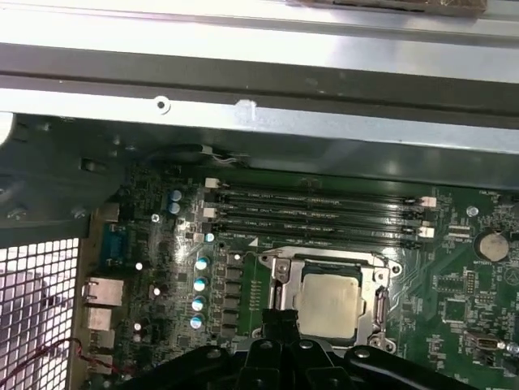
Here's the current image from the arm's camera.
Question: Teleop here, how wide is the flat silver coin battery so I can set the jaws?
[A] 1 in
[B] 2 in
Answer: [A]

